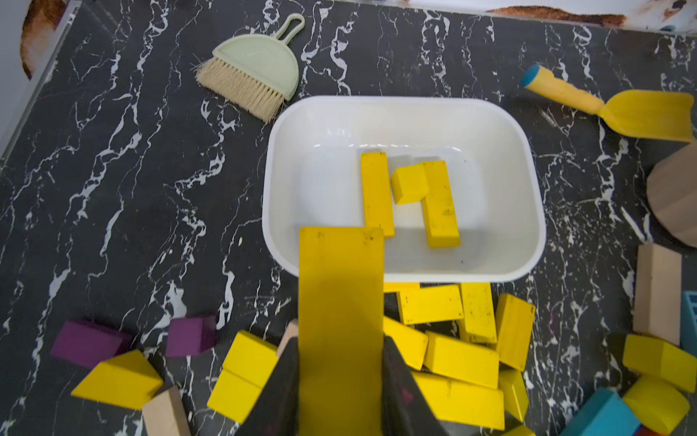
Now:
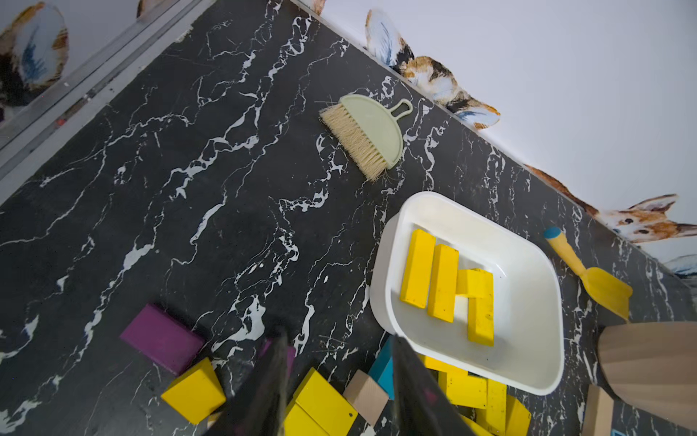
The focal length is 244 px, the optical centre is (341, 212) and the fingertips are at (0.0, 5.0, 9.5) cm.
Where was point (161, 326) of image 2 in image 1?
[84, 335]
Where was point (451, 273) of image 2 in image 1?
[380, 181]
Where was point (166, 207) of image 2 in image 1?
[73, 232]
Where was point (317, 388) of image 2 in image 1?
[241, 349]
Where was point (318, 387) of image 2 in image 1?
[243, 348]
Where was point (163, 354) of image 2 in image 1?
[90, 358]
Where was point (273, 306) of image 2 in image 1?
[190, 285]
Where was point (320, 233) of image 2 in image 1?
[224, 198]
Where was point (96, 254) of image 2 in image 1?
[26, 293]
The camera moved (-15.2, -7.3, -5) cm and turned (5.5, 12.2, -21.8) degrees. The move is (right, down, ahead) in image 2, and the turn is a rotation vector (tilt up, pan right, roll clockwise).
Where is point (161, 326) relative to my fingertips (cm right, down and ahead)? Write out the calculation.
Same point in image 1: (84, 335)
Lens distortion: small
With the camera's turn undone = (84, 335) rotated by (-5.5, -12.2, 21.8) degrees = (-127, 254)
Shift in x = -127 − 161 = -288 px
Pixels from centre = -127 − 341 = -468 px
Depth = (focal length × move right − pixels from centre × move ahead) ÷ shift = (244 × (-15.2) − (-468) × (-5)) ÷ (-288) = (-3708.8 − 2340) ÷ (-288) = -6048.8 ÷ (-288) = 21.0 cm
Right of the camera ≈ -15.4 cm
Down from the camera ≈ 9.1 cm
Offset = (right, down, depth) − fingertips = (-15.4, 9.1, 21.0) − (0.0, 5.0, 9.5) = (-15.4, 4.1, 11.5) cm
Would the fingertips close on that exact spot? no
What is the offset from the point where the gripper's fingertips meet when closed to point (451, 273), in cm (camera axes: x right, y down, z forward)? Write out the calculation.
Same point in image 1: (380, 181)
Lens distortion: small
With the camera's turn undone = (380, 181) rotated by (-5.5, -12.2, 21.8) degrees = (333, 211)
Shift in x = 333 − 451 = -118 px
Pixels from centre = 333 − 341 = -8 px
Depth = (focal length × move right − pixels from centre × move ahead) ÷ shift = (244 × (-15.2) − (-8) × (-5)) ÷ (-118) = (-3708.8 − 40) ÷ (-118) = -3748.8 ÷ (-118) = 31.8 cm
Right of the camera ≈ 14.3 cm
Down from the camera ≈ 7.3 cm
Offset = (right, down, depth) − fingertips = (14.3, 7.3, 31.8) − (0.0, 5.0, 9.5) = (14.3, 2.3, 22.3) cm
Would the fingertips close on that exact spot? no
